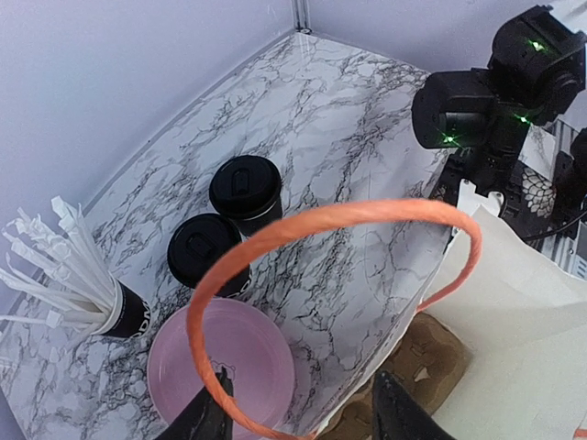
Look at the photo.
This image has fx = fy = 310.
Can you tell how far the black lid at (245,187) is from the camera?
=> Estimated at 35.1 cm.
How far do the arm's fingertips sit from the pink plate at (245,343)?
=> 31.0 cm, roughly.
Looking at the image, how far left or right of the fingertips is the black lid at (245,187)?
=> Best guess: 6.4 cm to the left.
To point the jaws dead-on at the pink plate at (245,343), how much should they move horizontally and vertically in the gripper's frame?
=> Go 7.1 cm to the left and 20.8 cm down.
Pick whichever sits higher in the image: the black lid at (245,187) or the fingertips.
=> In the image, the black lid at (245,187) appears higher than the fingertips.
